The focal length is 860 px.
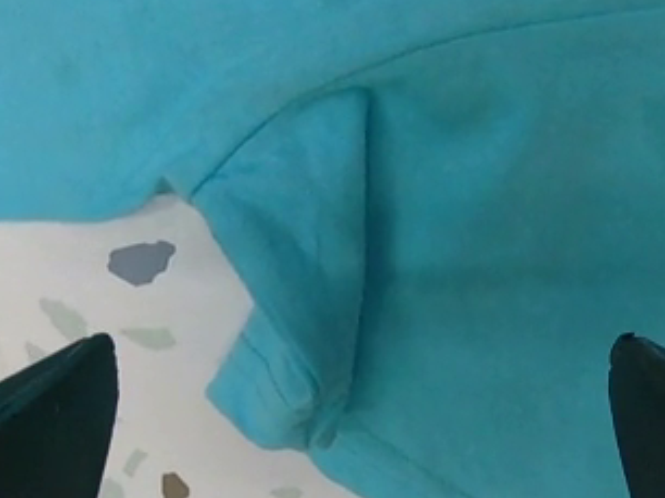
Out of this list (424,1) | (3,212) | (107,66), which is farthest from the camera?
(3,212)

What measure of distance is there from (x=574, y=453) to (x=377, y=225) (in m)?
0.075

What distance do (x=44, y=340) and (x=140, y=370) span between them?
0.028 meters

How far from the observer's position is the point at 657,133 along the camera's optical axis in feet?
0.574

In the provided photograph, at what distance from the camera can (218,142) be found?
199 mm

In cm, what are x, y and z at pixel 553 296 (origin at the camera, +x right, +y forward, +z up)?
(5.1, 19.4, -1.1)

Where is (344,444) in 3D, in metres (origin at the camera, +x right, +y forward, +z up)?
(0.003, 0.223, -0.051)

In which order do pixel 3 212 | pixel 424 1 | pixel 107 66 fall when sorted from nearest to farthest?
pixel 424 1 < pixel 107 66 < pixel 3 212

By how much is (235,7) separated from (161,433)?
0.384ft

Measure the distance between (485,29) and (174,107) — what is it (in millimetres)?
73

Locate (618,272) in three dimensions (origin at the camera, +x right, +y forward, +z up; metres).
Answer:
(0.064, 0.188, -0.005)

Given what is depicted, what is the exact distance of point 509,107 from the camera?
18.0cm

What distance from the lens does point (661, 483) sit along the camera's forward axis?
12.2 cm

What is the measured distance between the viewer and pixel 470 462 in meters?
0.215

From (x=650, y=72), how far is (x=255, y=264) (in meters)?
0.092

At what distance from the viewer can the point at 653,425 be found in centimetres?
12.5

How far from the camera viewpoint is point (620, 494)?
20.7 cm

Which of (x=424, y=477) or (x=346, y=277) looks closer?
(x=346, y=277)

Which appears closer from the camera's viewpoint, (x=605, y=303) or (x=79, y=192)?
(x=605, y=303)

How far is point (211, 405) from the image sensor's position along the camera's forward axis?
0.753 ft

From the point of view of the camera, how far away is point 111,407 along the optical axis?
0.486 feet

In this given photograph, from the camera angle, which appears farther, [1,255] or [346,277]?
[1,255]
